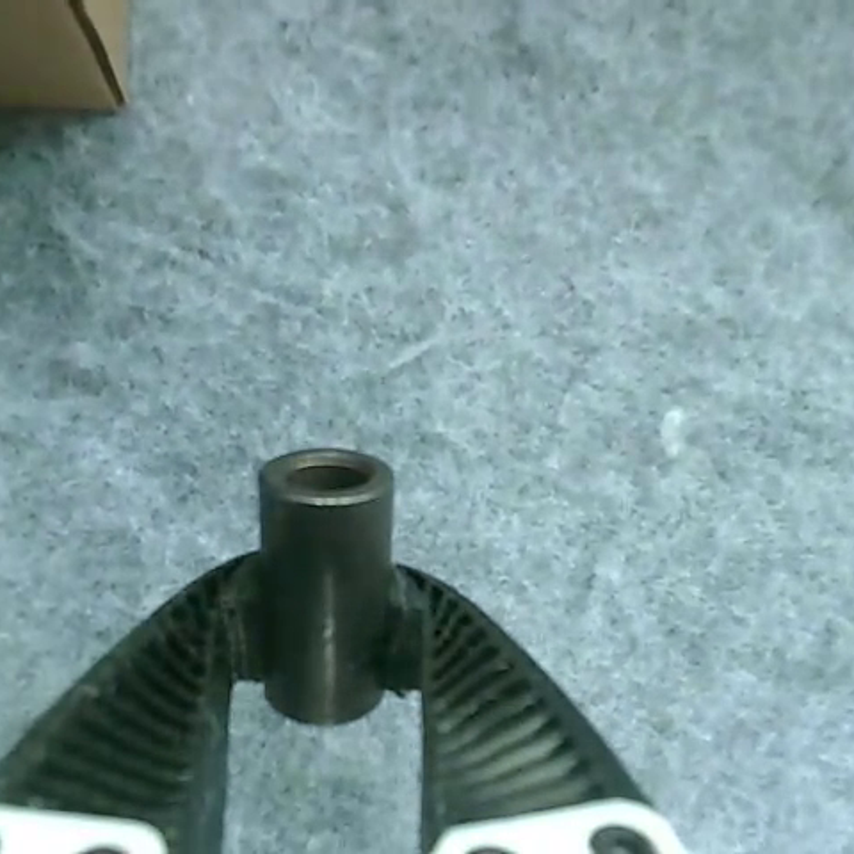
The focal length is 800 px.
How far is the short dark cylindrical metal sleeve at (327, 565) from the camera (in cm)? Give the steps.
Physical span ≈ 3.8 cm
Endpoints: (327, 451), (327, 723)
Span in the image = 723 - 451 = 272 px
Depth = focal length · physical span / span in the image = 800 · 3.8 / 272 = 11.2 cm
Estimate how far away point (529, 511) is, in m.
0.157
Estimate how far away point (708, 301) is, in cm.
16.2
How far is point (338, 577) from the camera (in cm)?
10.5
